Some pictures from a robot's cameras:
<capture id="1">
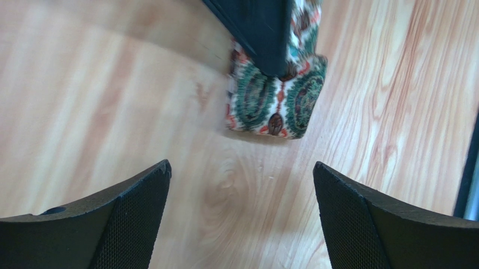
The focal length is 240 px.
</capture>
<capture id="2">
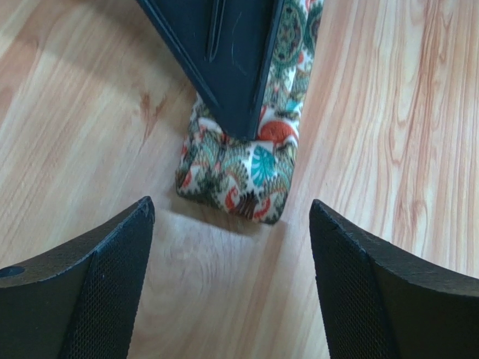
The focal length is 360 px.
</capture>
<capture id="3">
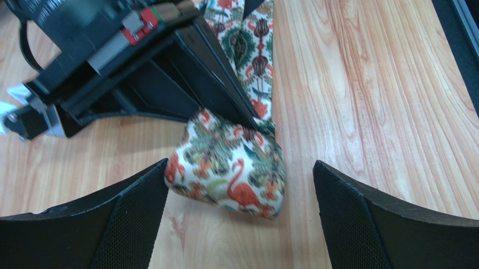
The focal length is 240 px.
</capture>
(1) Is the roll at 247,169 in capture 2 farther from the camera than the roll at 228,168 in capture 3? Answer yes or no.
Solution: yes
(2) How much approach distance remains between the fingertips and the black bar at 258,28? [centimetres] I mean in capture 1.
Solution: 5.0 centimetres
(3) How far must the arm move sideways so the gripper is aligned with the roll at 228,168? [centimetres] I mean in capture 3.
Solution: 0.7 centimetres to the left
